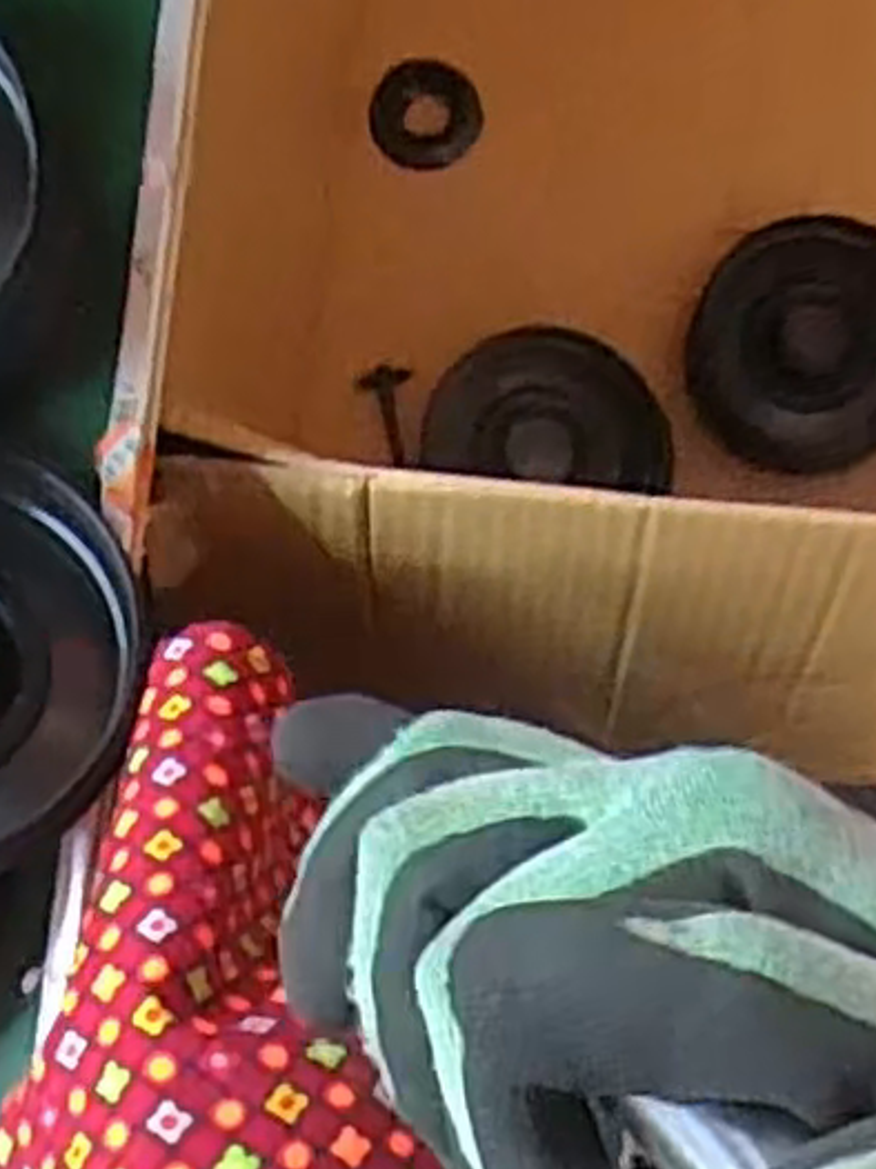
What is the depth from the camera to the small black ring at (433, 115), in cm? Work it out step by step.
Edge pixels: (367, 114), (485, 114)
True size across the line of sight ≈ 6.6 cm
Size in the image = 485 − 367 = 118 px
Focal length ≈ 1490 px
Depth = focal length × true size / size in the image = 1490 × 6.6 / 118 = 83.3 cm
